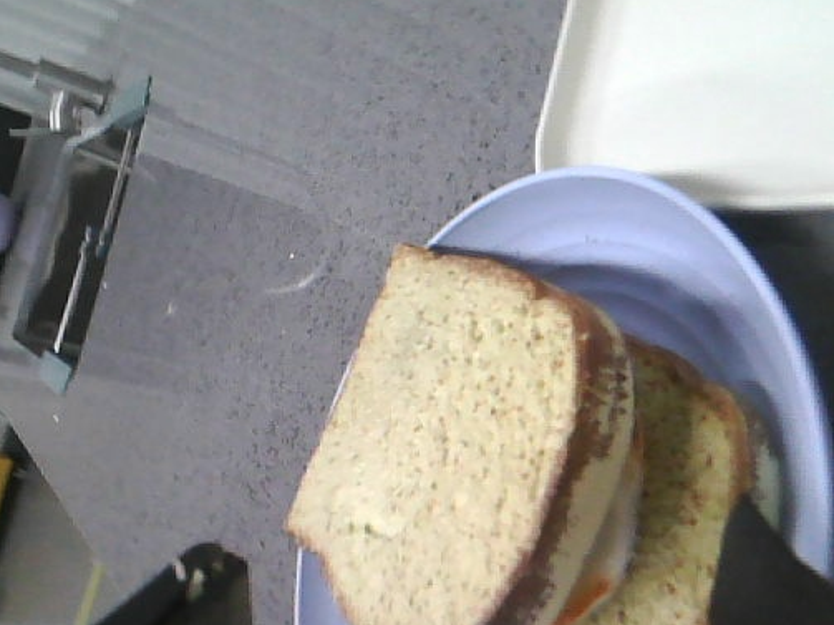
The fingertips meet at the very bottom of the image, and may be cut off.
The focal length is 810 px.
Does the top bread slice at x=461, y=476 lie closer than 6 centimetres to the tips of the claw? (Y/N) N.
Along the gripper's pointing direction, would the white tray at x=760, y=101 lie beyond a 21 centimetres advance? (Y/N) N.
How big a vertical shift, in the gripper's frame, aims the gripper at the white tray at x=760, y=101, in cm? Jog 6.1 centimetres up.
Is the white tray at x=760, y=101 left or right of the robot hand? From what I can see, right.
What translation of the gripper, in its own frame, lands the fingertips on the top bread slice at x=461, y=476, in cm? It's 0.3 centimetres left, 2.7 centimetres down and 8.7 centimetres forward.
